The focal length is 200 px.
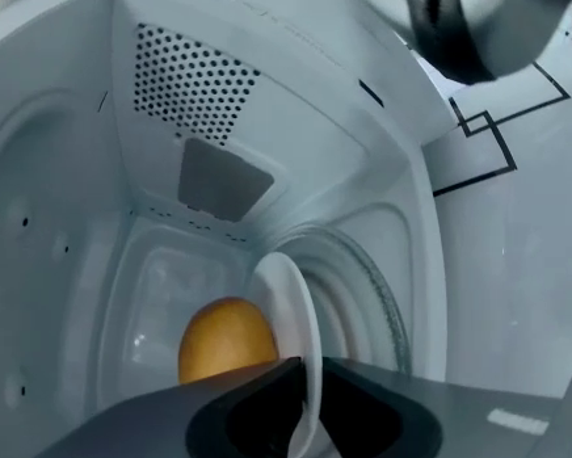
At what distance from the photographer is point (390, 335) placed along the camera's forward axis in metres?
0.084

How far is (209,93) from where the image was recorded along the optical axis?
0.096 metres

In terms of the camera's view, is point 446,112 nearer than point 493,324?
No

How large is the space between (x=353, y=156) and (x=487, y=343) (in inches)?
5.70

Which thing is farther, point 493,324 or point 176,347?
point 176,347

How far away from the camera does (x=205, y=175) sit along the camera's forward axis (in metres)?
0.157

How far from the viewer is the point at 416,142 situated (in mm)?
129

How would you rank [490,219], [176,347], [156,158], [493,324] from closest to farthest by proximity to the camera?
[493,324]
[490,219]
[156,158]
[176,347]

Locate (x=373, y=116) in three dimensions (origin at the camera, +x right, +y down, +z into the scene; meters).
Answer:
(0.046, -0.065, 0.099)

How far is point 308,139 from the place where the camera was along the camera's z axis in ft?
0.368

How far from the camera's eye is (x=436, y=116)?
11.5cm

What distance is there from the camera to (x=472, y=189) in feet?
0.371

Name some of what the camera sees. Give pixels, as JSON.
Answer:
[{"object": "small white plate", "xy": [294, 314]}, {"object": "orange", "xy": [228, 340]}]

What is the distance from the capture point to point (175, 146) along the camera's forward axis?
132mm

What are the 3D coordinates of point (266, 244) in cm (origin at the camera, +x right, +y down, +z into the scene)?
(-2.3, 1.9, 23.9)

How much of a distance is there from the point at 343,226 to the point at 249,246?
16.2 cm

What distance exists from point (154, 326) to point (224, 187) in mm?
198
